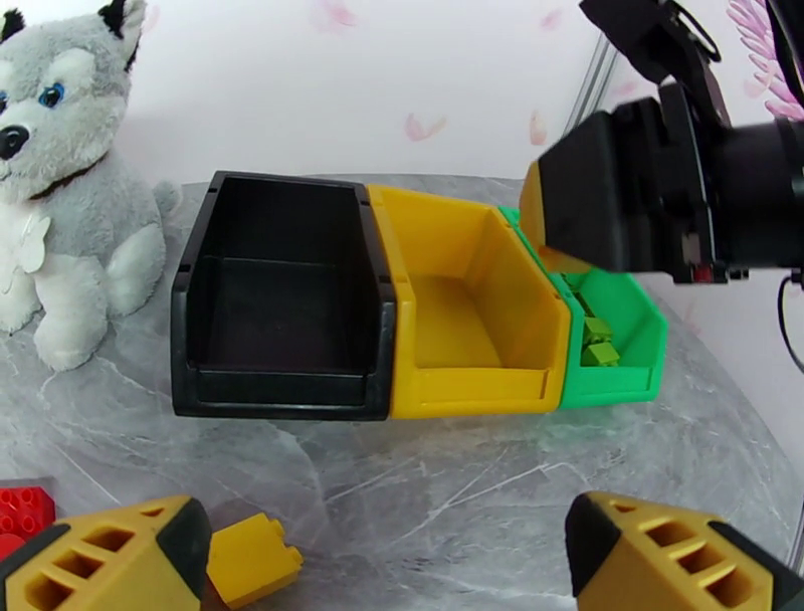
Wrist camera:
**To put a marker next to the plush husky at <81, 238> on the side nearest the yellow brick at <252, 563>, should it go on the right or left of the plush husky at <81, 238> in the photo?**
right

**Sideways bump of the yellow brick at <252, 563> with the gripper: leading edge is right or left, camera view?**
left

